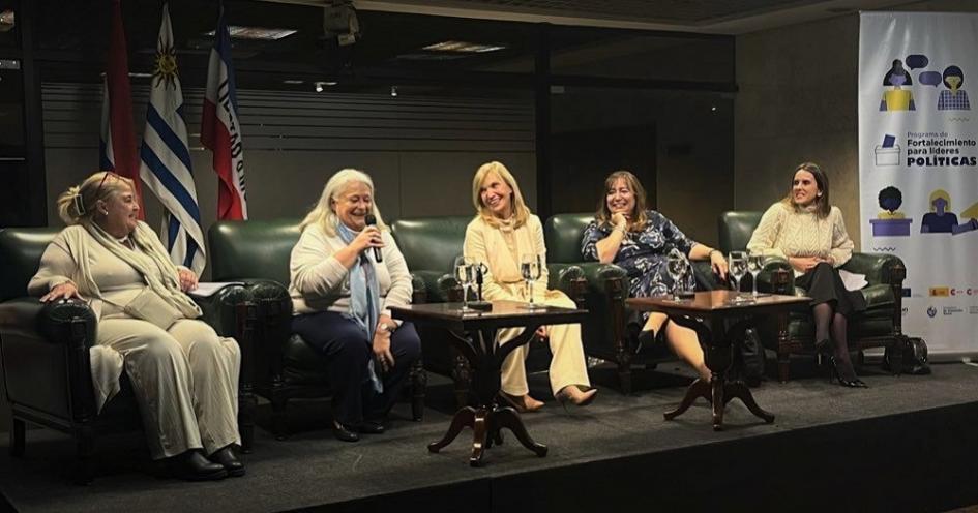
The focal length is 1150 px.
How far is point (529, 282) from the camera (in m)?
4.480
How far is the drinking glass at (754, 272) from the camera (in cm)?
491.8
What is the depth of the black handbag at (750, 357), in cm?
565.2
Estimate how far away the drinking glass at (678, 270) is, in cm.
506.2
